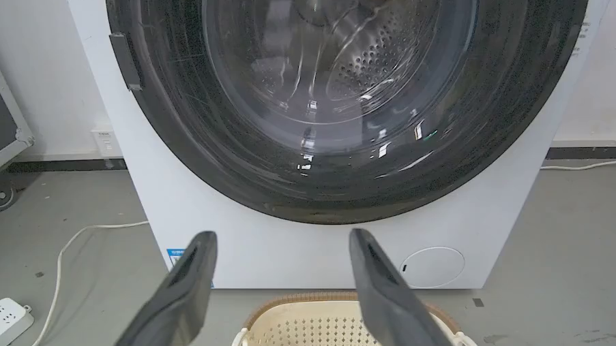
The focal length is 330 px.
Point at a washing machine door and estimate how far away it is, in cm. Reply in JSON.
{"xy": [346, 73], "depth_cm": 44.8}
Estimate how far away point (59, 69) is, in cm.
97.9
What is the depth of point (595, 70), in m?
0.874
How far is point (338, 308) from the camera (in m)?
0.503
